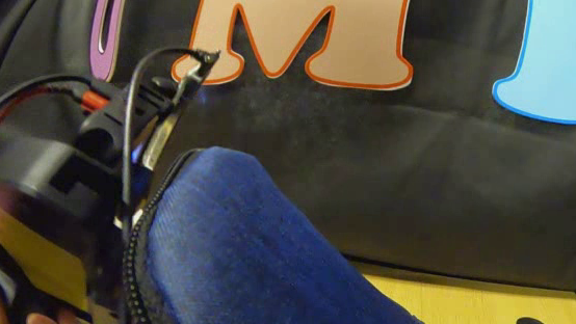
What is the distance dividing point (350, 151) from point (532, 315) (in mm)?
450

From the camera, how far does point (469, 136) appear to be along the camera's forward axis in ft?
1.376

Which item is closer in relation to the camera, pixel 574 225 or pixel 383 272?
pixel 574 225

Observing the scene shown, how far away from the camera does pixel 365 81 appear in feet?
1.467

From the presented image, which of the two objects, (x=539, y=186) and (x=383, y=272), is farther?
(x=383, y=272)

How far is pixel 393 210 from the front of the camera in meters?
0.494

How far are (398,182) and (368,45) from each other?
9.23 inches

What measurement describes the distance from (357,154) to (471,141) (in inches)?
6.65

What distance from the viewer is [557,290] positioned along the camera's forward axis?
17.34 inches

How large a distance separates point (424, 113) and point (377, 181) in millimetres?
134

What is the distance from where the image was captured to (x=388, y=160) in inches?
18.54

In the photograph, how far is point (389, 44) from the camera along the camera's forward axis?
42.4 centimetres

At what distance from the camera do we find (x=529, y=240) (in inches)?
16.70

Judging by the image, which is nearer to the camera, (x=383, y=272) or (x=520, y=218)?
(x=520, y=218)

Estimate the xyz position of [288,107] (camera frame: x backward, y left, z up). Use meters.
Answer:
(-0.495, 0.003, 0.091)

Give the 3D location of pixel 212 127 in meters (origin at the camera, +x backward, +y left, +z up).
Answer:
(-0.550, 0.130, 0.067)

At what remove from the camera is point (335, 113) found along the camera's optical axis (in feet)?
1.562

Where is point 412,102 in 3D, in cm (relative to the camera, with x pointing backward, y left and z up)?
(-43.6, -16.6, 9.8)

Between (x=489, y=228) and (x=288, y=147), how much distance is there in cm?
35.3

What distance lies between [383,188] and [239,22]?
0.374 meters

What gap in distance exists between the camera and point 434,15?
0.400 metres
